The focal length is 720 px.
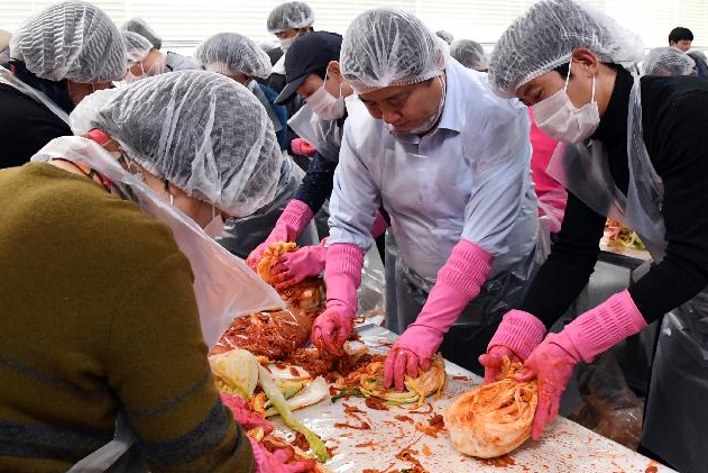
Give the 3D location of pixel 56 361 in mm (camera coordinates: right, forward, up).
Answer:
(-446, 1114, -186)

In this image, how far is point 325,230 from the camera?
493cm

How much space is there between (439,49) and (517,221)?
817 mm

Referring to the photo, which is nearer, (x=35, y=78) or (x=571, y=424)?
(x=571, y=424)

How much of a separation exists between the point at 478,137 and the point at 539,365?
894 mm

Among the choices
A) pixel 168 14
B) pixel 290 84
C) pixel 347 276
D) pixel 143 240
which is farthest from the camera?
pixel 168 14

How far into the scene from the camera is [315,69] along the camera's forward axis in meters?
3.19

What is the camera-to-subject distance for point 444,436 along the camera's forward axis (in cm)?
196

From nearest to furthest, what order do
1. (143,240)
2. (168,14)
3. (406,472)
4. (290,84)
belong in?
(143,240) → (406,472) → (290,84) → (168,14)

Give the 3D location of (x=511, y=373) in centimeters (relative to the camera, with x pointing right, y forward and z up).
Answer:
(44, 203, -39)

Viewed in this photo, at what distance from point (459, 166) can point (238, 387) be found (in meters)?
1.08

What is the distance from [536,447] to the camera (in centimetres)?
188

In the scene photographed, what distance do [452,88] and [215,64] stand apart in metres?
3.00

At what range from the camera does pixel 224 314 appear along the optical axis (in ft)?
5.44

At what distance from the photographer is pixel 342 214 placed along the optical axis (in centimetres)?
276

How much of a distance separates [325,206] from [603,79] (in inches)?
111

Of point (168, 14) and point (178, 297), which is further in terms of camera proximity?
point (168, 14)

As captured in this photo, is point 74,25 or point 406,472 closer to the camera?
point 406,472

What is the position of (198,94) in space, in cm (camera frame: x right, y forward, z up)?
(-30, 141, 28)

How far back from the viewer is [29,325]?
1.11 m

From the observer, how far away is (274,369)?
93.6 inches

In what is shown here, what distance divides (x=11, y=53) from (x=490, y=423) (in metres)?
2.08

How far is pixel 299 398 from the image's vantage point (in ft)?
7.12
